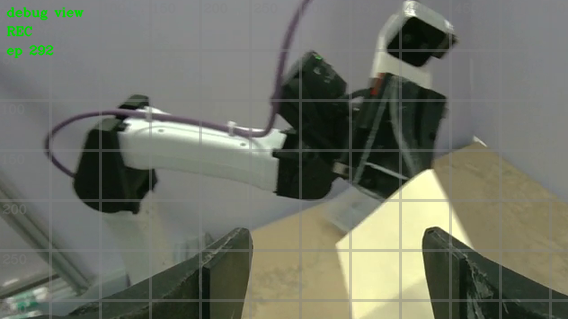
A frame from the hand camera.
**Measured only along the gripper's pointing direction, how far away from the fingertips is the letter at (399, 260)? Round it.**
0.06 m ahead.

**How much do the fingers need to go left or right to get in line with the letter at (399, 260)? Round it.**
0.04 m right, approximately.

